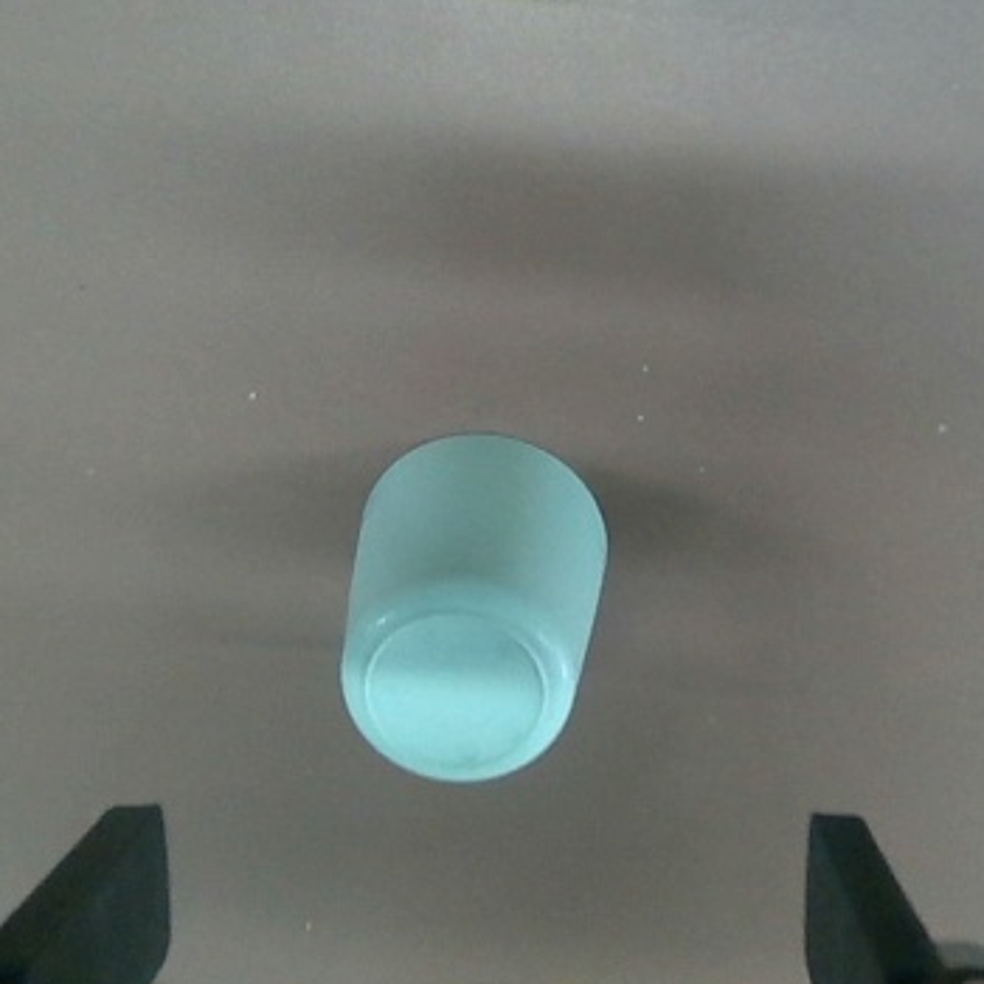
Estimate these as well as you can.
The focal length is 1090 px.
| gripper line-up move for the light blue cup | Left by 1.0 centimetres, then up by 1.6 centimetres. |
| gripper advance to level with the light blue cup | 9.9 centimetres. |
